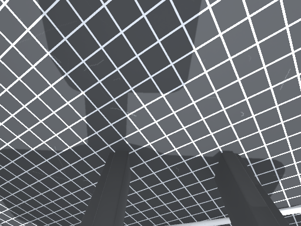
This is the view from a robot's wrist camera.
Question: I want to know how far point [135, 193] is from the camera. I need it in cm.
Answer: Approx. 10 cm.

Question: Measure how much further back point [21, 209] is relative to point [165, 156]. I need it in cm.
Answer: Approx. 3 cm.

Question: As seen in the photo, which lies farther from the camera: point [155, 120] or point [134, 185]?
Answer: Point [134, 185].

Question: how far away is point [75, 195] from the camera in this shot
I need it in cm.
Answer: Approx. 10 cm.

